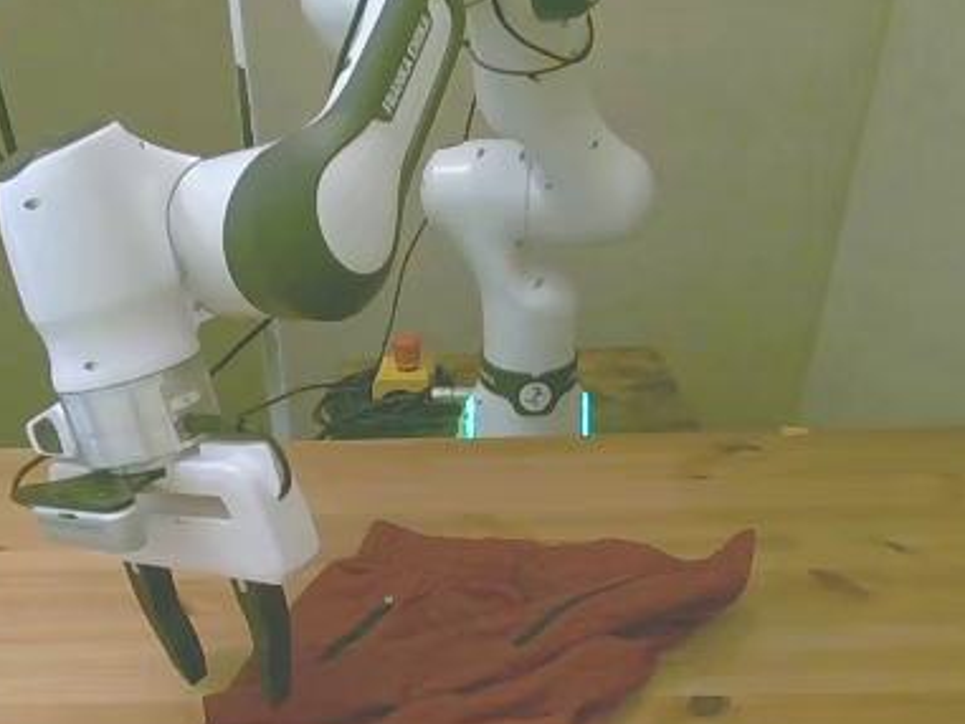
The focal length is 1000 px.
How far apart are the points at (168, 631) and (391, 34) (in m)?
0.394
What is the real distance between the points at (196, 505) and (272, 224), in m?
0.164
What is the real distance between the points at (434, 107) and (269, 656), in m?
0.344
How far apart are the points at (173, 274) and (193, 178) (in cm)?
6.1
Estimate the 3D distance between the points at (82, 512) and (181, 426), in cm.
13.4
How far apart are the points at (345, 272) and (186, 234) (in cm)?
10.1
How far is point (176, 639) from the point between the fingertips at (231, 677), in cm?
4.7
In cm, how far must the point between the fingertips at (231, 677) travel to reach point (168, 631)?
5.3
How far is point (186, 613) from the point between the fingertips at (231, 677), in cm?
5.5
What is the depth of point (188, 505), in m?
0.580
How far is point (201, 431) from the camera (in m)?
0.559
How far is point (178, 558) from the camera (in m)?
0.607
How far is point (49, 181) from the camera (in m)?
0.506
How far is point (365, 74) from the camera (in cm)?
55.0
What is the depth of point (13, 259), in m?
0.531
